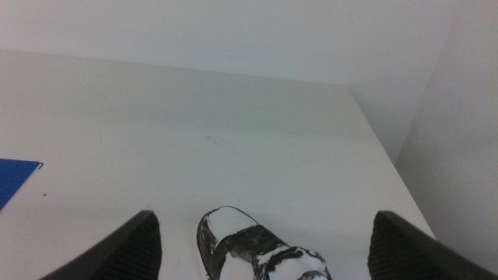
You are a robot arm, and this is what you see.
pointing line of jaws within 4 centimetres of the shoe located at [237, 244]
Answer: No.
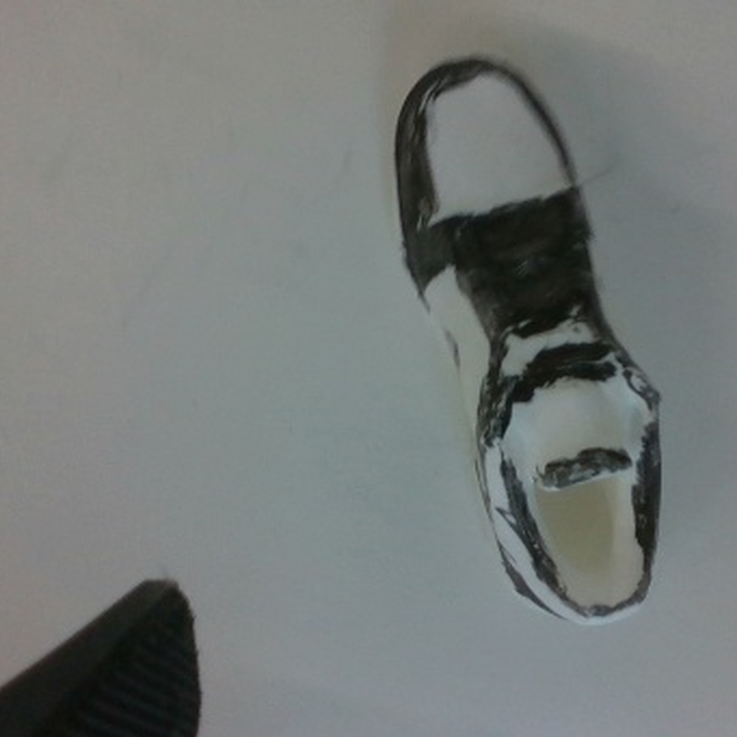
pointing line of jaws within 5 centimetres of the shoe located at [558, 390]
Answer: Yes.
